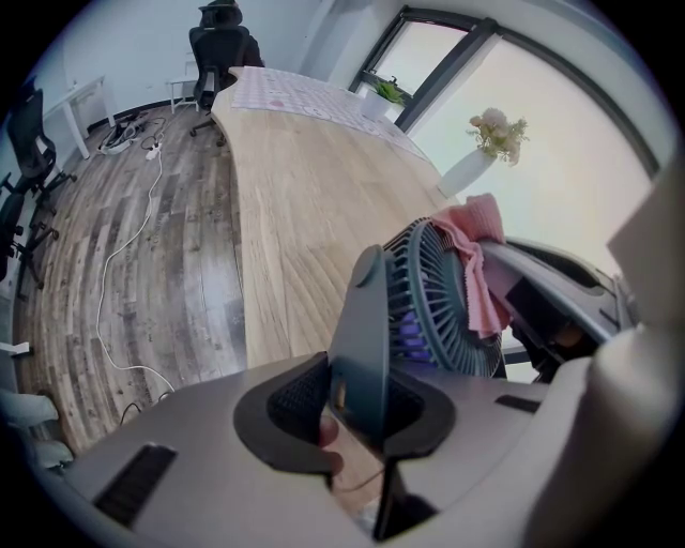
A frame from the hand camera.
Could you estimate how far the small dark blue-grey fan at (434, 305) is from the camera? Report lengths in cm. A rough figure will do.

8

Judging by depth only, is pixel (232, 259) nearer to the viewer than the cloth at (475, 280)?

No

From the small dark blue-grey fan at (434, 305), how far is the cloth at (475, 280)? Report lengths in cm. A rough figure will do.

4

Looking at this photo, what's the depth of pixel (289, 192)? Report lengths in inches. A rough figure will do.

7

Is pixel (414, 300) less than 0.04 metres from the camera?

No

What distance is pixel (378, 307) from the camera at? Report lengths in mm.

77

